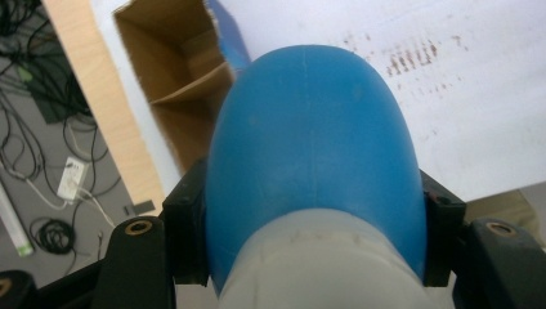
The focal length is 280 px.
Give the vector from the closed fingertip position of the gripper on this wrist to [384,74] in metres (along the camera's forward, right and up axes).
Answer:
(0.304, 0.156, 0.129)

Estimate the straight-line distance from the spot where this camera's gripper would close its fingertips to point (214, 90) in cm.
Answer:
30.7

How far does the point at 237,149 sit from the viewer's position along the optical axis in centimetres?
7.6

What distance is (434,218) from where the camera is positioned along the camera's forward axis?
7.7cm

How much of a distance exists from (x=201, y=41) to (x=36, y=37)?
1.19 m

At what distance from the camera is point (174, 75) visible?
38.5 centimetres

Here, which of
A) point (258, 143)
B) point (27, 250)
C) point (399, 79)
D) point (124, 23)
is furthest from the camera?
point (27, 250)

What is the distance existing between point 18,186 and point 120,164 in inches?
51.22

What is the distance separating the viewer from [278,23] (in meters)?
0.42

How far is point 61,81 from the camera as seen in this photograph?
1.18 metres

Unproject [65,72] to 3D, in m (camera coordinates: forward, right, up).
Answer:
(1.168, -0.878, 0.347)

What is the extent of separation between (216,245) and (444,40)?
0.46 meters

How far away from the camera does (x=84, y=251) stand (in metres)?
1.40

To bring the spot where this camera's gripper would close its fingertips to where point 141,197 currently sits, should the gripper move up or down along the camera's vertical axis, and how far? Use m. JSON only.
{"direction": "down", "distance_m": 0.075}

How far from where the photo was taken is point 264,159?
73 mm

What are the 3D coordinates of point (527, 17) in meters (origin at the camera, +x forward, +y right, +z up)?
(0.381, 0.347, 0.188)

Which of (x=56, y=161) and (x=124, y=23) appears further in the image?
(x=56, y=161)

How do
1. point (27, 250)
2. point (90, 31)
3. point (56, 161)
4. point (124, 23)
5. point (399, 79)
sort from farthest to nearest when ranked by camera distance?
1. point (27, 250)
2. point (56, 161)
3. point (90, 31)
4. point (399, 79)
5. point (124, 23)

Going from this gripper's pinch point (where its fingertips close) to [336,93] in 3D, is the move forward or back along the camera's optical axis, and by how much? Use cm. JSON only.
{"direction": "back", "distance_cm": 3.7}

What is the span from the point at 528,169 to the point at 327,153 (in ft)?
1.66

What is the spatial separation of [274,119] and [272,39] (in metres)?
0.39

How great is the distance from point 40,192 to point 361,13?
5.390 feet

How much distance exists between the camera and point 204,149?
0.38m

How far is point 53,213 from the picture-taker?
1379 millimetres

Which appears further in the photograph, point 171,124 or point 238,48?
point 238,48

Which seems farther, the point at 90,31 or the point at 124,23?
the point at 90,31

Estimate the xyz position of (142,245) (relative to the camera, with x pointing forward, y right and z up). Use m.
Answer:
(0.063, -0.030, -0.020)
